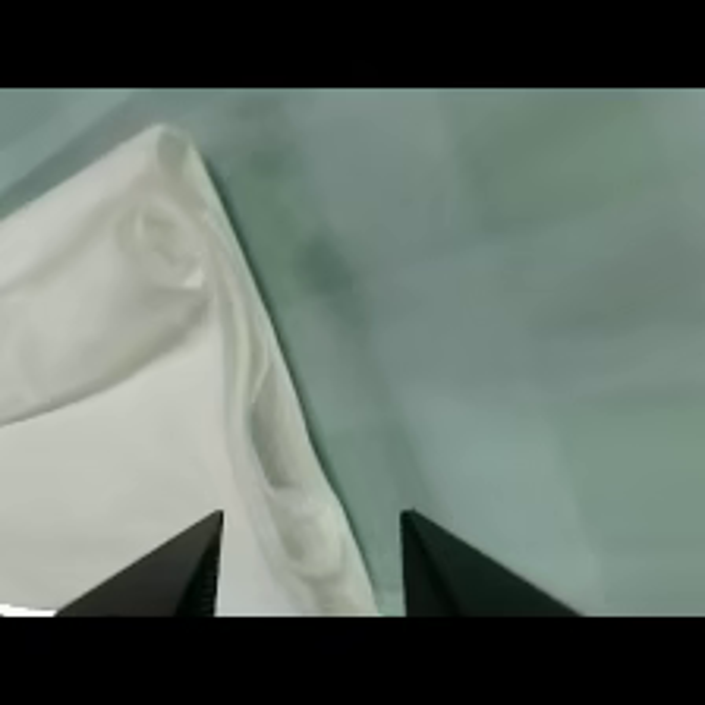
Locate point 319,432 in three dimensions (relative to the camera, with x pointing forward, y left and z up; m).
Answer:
(0.225, -0.004, -0.013)

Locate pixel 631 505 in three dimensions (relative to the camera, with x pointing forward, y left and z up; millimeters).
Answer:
(174, -78, -27)

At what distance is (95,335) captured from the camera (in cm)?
25.2

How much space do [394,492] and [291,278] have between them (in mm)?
71

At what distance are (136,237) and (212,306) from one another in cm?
3.3

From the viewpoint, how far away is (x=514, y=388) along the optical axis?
18.0 centimetres

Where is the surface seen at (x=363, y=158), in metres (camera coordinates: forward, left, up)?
(0.179, -0.014, 0.058)

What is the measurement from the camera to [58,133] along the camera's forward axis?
0.24 m

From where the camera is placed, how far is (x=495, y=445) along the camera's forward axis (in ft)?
0.62

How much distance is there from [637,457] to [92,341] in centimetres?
17.8

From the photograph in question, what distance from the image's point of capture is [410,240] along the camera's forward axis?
0.18 meters

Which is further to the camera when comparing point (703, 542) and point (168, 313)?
point (168, 313)

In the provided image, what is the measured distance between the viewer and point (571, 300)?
163mm

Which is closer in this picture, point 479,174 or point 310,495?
point 479,174

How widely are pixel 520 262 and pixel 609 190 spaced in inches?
0.96

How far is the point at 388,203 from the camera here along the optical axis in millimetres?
180

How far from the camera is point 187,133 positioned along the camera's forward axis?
207mm

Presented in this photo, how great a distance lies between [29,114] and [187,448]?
0.408ft

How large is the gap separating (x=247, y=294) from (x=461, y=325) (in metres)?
0.07

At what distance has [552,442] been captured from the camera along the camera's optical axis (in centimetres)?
17.9

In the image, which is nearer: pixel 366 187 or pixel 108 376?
pixel 366 187
